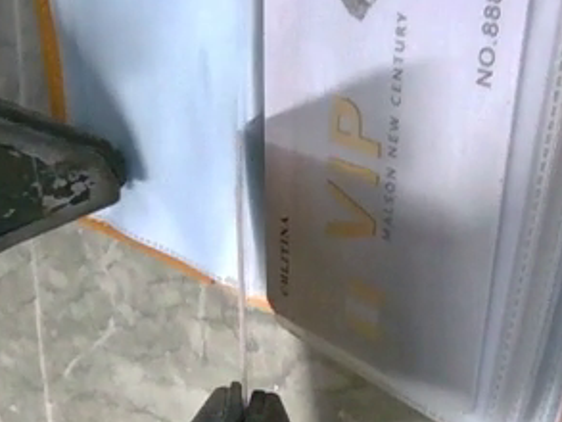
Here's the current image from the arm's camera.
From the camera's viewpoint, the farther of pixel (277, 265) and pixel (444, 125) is pixel (277, 265).
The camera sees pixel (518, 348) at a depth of fourteen centimetres.
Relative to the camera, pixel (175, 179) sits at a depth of nineteen centimetres.
